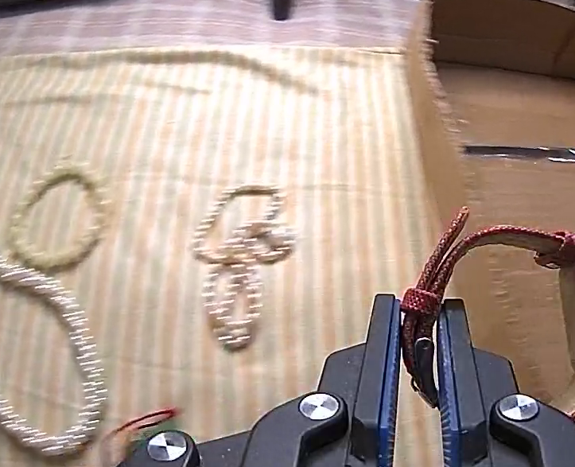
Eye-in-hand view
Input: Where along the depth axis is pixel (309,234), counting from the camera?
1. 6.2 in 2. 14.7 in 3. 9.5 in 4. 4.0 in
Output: 3
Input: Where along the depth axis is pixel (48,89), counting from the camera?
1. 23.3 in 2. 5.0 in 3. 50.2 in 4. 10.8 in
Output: 4
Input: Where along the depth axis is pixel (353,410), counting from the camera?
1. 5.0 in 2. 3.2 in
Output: 2
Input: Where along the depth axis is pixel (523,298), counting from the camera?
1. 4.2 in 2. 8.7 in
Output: 2
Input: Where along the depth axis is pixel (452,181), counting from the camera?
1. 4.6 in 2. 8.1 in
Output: 2
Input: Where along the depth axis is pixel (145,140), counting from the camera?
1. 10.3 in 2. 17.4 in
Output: 1
